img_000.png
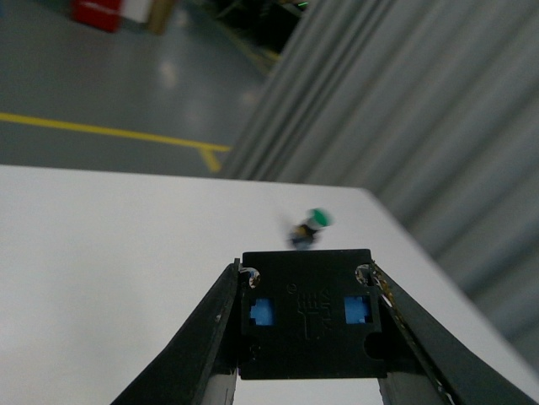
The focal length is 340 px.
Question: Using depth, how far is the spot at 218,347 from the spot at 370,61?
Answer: 101.4 cm

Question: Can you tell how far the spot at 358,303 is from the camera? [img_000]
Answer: 8.2 cm

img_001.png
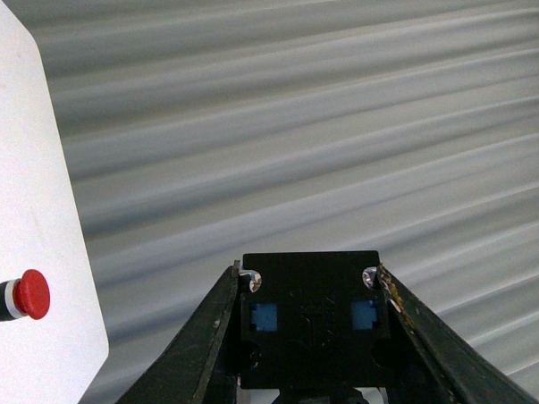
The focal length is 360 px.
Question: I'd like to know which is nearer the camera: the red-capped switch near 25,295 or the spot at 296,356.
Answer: The spot at 296,356

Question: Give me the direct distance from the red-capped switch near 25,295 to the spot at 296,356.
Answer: 21.9 cm

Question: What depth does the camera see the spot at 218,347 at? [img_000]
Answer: 6.7 cm

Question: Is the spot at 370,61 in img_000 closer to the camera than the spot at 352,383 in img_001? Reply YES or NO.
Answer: NO

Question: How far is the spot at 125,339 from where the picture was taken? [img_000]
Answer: 33.3 cm

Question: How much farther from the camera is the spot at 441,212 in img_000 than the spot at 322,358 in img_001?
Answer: 74.8 cm

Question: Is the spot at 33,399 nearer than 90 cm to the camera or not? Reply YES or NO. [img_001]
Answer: YES

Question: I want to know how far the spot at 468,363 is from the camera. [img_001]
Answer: 6.4 cm

